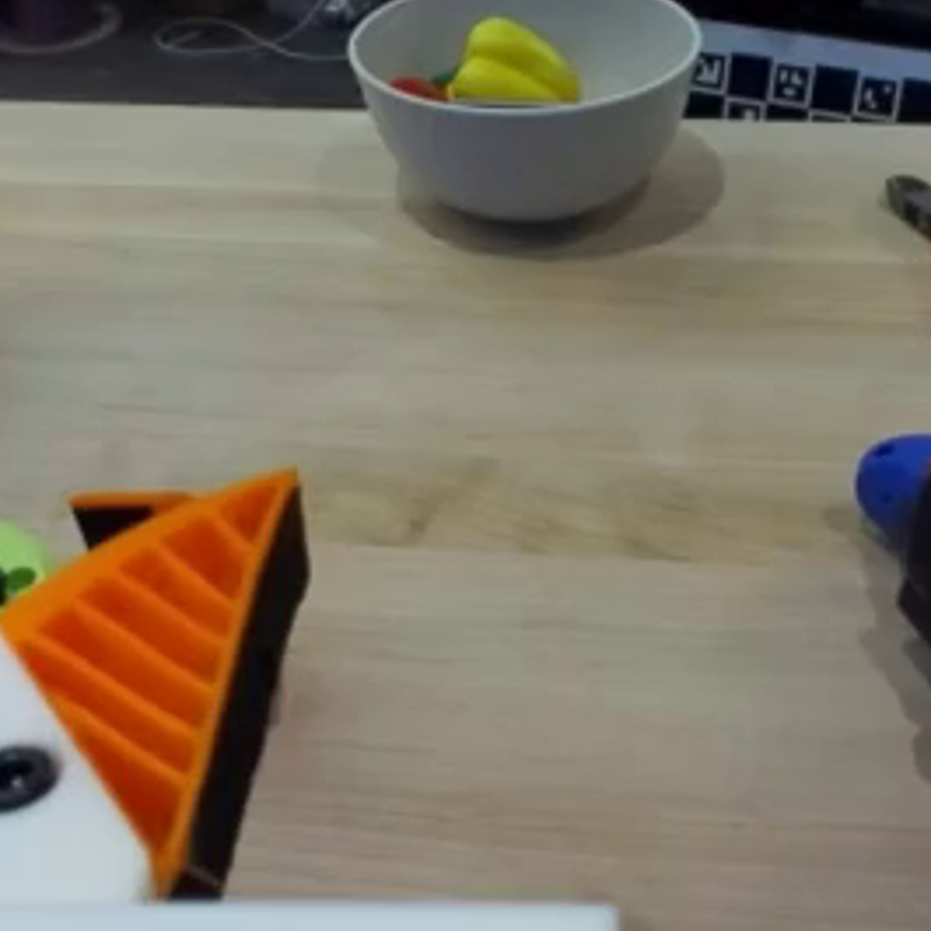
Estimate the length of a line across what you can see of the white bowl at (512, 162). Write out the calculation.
Actual span ≈ 13.0 cm
Opposite edges: (365, 98), (684, 98)
Apparent span = 684 - 365 = 319 px
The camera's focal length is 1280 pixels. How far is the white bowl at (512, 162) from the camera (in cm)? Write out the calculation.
Depth = focal length * actual span / apparent span = 1280 * 13.0 / 319 = 52.2 cm
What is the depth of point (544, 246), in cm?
55.7
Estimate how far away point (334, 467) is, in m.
0.441
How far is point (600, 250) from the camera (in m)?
0.555
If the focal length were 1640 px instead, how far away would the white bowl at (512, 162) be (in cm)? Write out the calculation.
Depth = focal length * actual span / apparent span = 1640 * 13.0 / 319 = 66.8 cm
